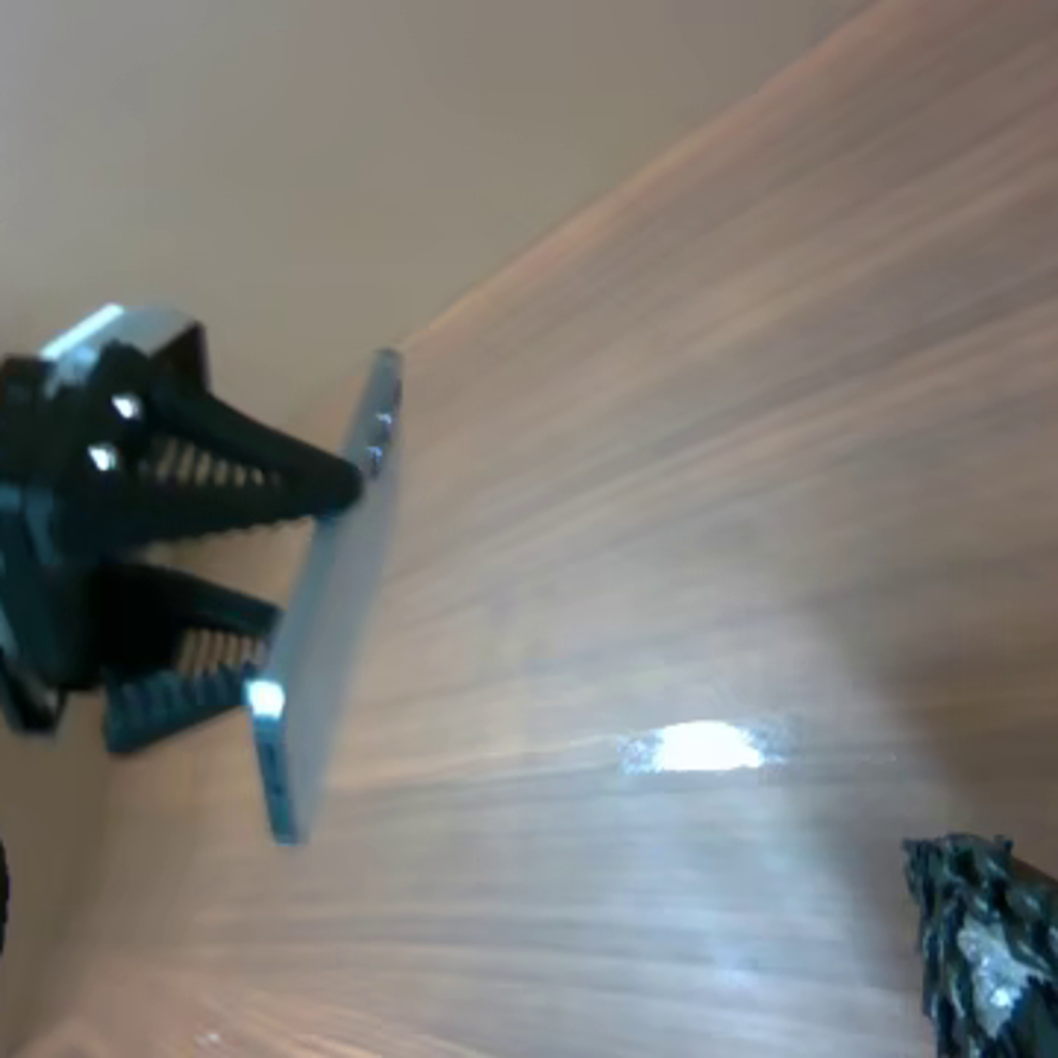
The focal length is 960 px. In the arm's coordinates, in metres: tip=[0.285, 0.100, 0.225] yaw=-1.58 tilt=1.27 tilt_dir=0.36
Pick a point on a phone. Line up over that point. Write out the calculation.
Phone: pixel (324, 601)
Spot straight below the gripper: right of the image
Gap right in the image ≈ -0.106 m
Gap up in the image ≈ 0.106 m
Image right, in the arm's axes = (cos(yaw), sin(yaw)) = (cos(-1.58), sin(-1.58)) = (-0.009, -1.000)
Image up, in the arm's axes = (-sin(yaw), cos(yaw)) = (1.000, -0.009)
Move = gap right * image right + gap up * image up = -0.106 * (-0.009, -1.000) + 0.106 * (1.000, -0.009) = (0.107, 0.105) m
New position = tip + move = (0.285, 0.100) + (0.107, 0.105) = (0.392, 0.205) m
Distance to move = sqrt(0.107^2 + 0.105^2) = 0.150 m
Lined up already (within 0.02 m)? 0.150 >= 0.02, so no
